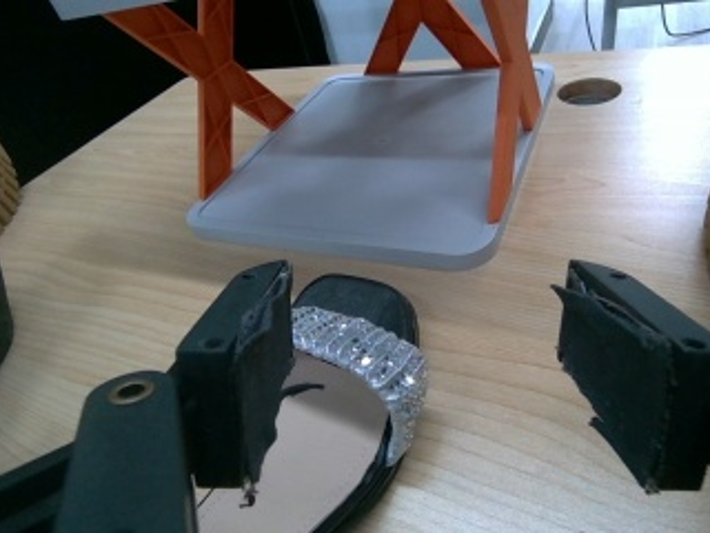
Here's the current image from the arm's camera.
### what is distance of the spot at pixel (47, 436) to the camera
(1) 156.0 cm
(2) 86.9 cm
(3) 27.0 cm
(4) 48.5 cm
3

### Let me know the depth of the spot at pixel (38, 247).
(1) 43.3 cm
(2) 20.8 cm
1

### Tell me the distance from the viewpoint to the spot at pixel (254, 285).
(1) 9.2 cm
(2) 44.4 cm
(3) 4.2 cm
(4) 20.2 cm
1

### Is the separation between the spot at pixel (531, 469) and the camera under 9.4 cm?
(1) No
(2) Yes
1

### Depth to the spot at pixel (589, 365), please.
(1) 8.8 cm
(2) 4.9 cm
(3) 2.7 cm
1

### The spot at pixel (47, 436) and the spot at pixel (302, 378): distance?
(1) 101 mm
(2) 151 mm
2

